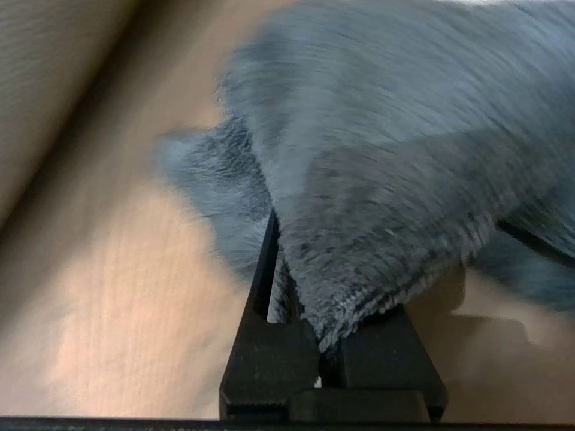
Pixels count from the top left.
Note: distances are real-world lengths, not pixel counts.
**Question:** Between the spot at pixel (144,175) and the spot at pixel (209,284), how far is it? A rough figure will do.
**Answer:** 0.07 m.

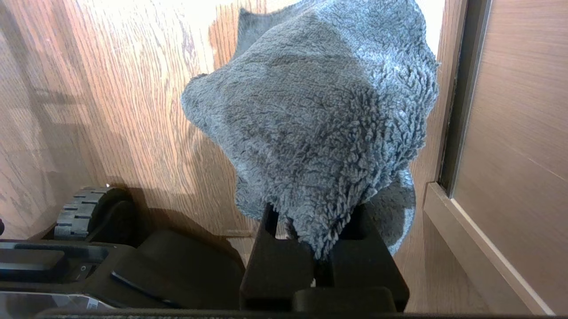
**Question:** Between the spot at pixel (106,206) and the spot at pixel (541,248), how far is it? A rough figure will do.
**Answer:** 0.58 m.

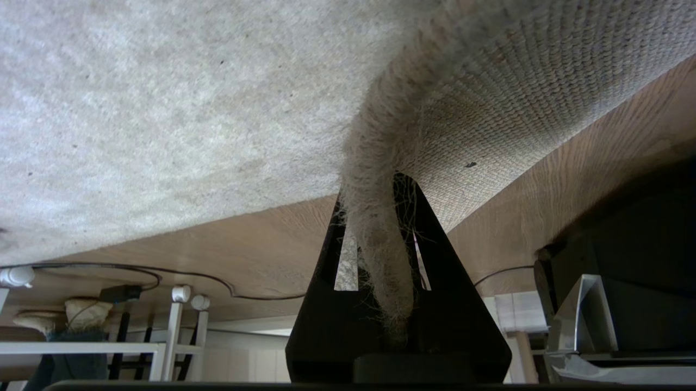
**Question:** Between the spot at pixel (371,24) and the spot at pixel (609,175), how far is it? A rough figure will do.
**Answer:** 0.41 m.

